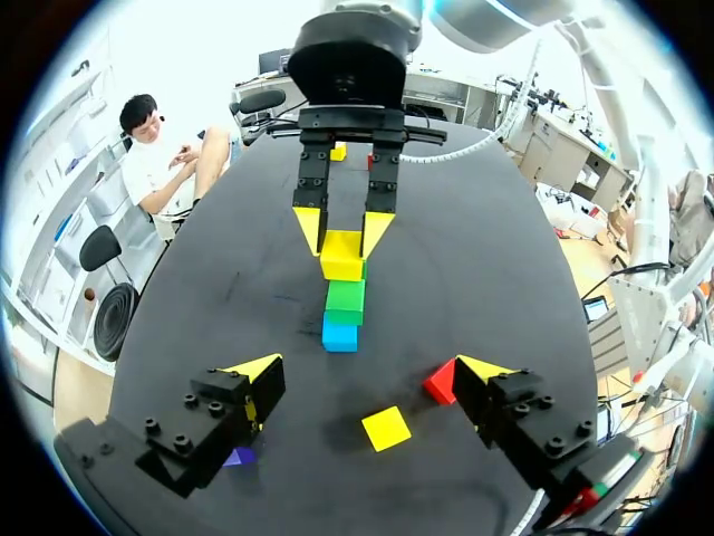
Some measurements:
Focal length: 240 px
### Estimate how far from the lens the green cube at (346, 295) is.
19.1 centimeters.

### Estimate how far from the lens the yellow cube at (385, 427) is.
15.9 centimeters.

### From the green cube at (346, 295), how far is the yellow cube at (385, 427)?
11.4 centimeters.

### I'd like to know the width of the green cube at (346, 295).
3.0 centimeters.

